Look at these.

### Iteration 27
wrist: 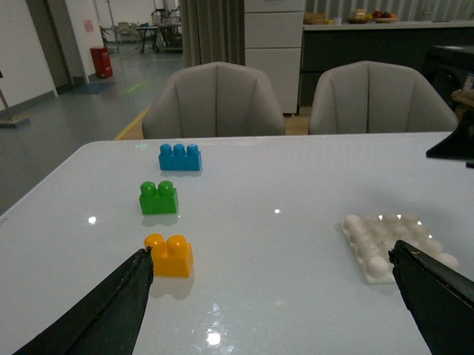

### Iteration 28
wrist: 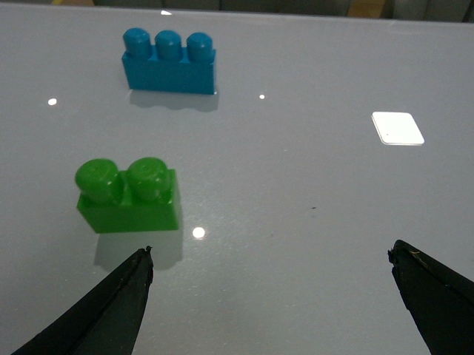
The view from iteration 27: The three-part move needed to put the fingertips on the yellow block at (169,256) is 10.1 centimetres to the left, 22.1 centimetres down and 22.2 centimetres forward.
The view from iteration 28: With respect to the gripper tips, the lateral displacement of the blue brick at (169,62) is 7.9 centimetres to the left.
